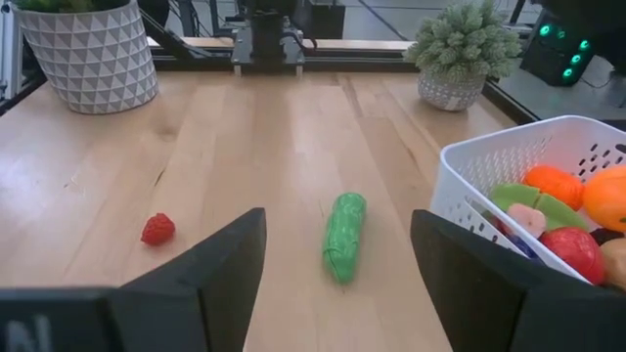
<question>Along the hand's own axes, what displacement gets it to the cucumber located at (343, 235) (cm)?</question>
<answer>Right: 1.5 centimetres, down: 8.2 centimetres, forward: 12.8 centimetres</answer>
